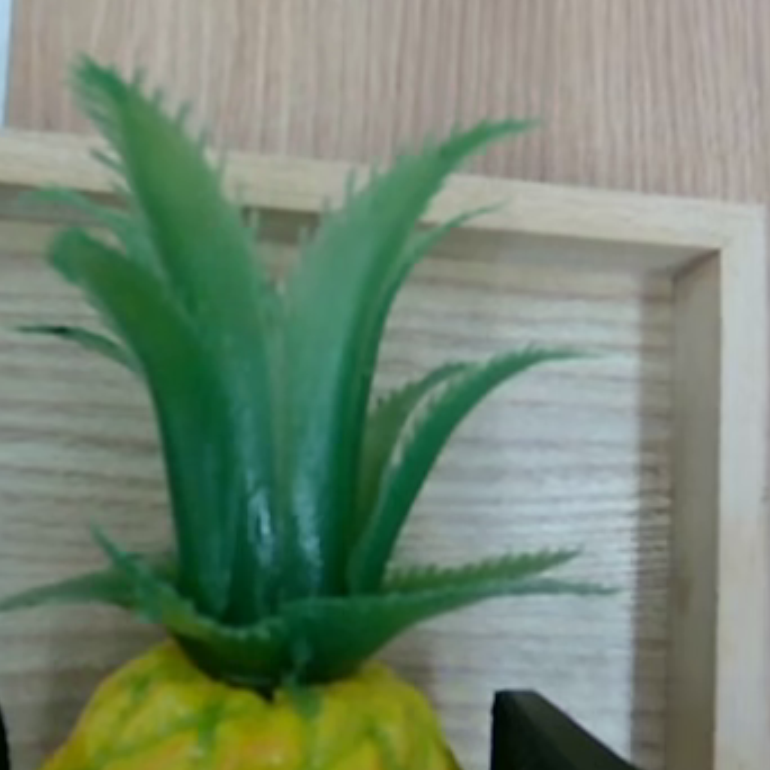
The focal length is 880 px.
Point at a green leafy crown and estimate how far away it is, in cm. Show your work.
Pixel: (293, 473)
Edge pixels: (271, 687), (341, 208)
Apparent span = √((341 - 271)² + (687 - 208)²) = 484 px
Physical span ≈ 5.3 cm
Depth = focal length · physical span / apparent span = 880 · 5.3 / 484 = 9.6 cm
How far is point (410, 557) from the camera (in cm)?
14.3
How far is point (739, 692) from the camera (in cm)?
13.3
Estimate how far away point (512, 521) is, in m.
0.146
